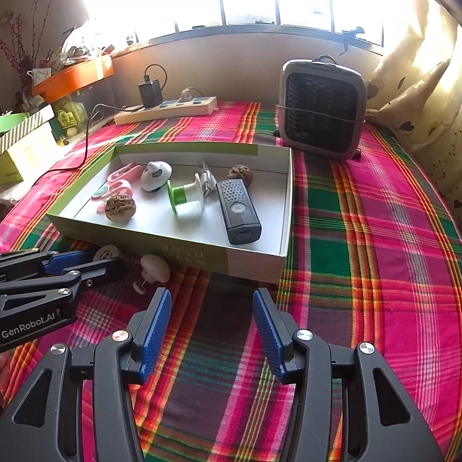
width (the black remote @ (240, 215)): 0.026 metres
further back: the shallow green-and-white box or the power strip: the power strip
